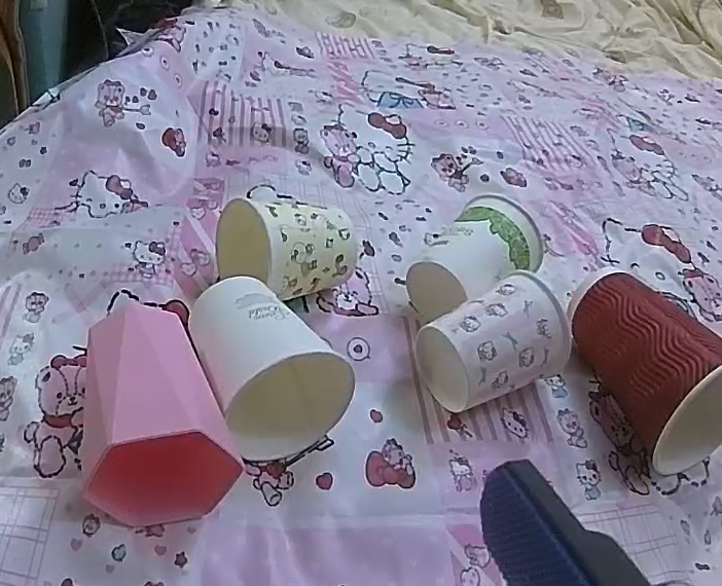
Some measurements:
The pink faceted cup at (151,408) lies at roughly 24.3 cm from the camera.
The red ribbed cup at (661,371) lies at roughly 33.8 cm from the camera.
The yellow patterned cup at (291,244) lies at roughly 36.8 cm from the camera.
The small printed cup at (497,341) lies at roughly 34.3 cm from the camera.
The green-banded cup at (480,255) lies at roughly 40.3 cm from the camera.
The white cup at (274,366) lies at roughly 28.2 cm from the camera.
